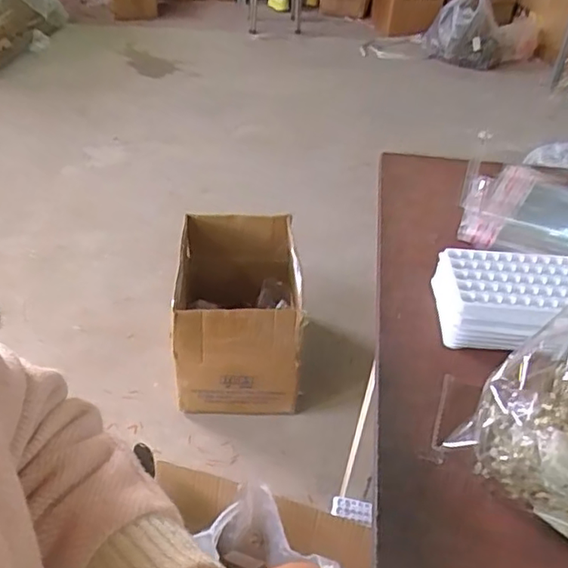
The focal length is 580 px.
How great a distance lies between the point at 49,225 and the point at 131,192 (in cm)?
30.6

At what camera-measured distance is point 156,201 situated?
6.527 feet

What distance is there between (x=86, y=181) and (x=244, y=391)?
1.25 metres

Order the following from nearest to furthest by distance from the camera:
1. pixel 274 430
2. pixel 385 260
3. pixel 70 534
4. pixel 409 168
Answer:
pixel 70 534, pixel 385 260, pixel 409 168, pixel 274 430

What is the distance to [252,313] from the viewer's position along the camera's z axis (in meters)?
1.17

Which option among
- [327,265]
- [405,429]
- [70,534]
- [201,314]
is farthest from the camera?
[327,265]

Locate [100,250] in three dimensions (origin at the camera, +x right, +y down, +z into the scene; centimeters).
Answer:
(-58.6, -10.7, 179.9)

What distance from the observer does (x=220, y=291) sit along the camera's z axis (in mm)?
1475

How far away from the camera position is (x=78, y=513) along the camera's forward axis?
297mm

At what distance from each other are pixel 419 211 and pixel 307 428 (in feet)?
2.48

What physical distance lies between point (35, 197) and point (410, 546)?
6.674ft

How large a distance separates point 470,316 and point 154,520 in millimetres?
322

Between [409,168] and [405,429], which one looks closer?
[405,429]

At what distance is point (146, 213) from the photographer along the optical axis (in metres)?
1.93

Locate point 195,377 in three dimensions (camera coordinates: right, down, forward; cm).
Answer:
(-19.0, 19.9, 120.7)

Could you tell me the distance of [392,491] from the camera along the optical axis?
40.8cm

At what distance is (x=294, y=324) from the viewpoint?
3.854 feet

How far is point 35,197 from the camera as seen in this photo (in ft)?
6.82

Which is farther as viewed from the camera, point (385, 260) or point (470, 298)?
point (385, 260)

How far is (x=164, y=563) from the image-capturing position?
0.27 meters

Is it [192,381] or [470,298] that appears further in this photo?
[192,381]

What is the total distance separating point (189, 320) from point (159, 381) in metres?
0.37

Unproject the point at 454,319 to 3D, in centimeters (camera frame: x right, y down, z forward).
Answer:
(14.6, 3.2, 50.9)
